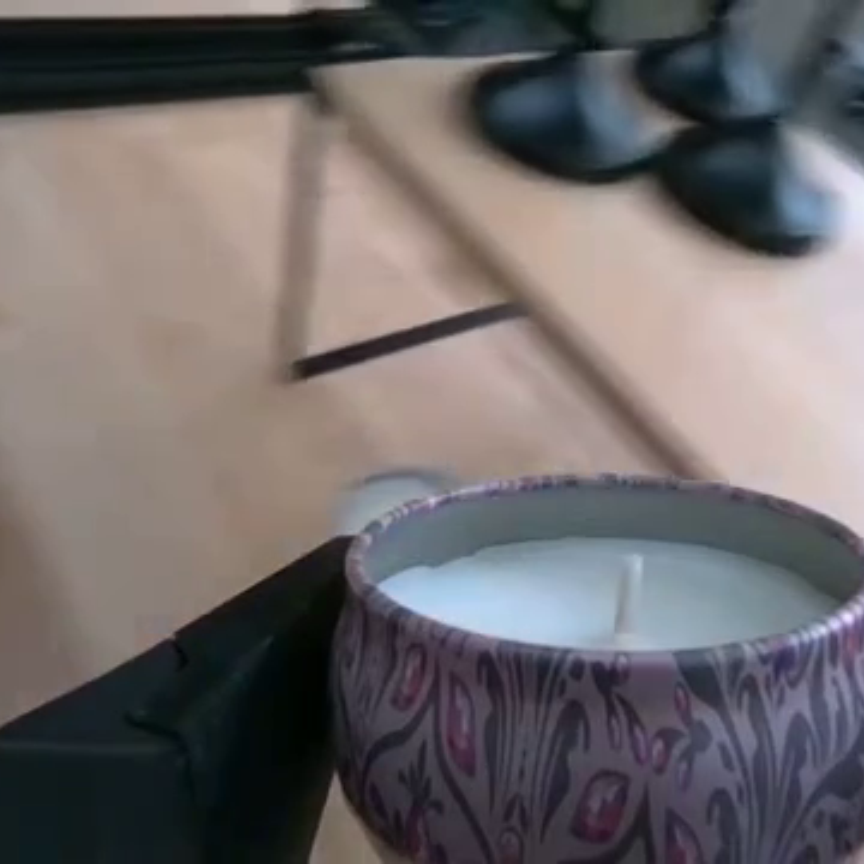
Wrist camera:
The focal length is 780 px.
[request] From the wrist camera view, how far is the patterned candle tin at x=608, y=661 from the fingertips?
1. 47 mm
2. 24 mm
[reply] 1.
